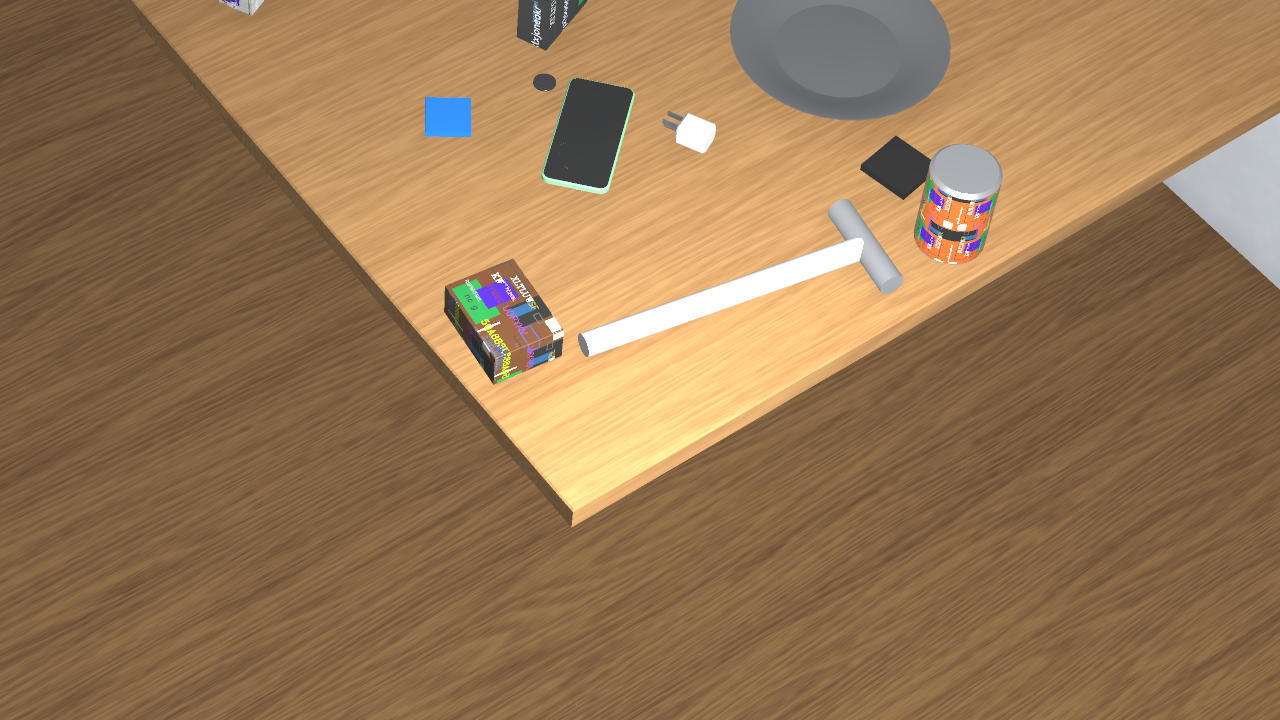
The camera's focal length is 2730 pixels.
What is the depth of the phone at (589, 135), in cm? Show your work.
Actual size ≈ 7.2 cm
Edges: (555, 126), (621, 144)
Apparent size = √((621 - 555)² + (144 - 126)²) = 68 px
Depth = focal length × actual size / apparent size = 2730 × 7.2 / 68 = 289.1 cm
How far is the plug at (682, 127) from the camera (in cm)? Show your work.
Actual size ≈ 5.7 cm
Edges: (663, 119), (712, 140)
Apparent size = √((712 - 663)² + (140 - 119)²) = 53 px
Depth = focal length × actual size / apparent size = 2730 × 5.7 / 53 = 293.6 cm
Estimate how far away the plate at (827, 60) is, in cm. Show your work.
Actual size ≈ 22.9 cm
Edges: (738, 60), (949, 60)
Apparent size = 949 - 738 = 211 px
Depth = focal length × actual size / apparent size = 2730 × 22.9 / 211 = 296.3 cm
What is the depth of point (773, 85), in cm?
290.4
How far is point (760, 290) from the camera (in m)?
2.731
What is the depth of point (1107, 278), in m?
3.996
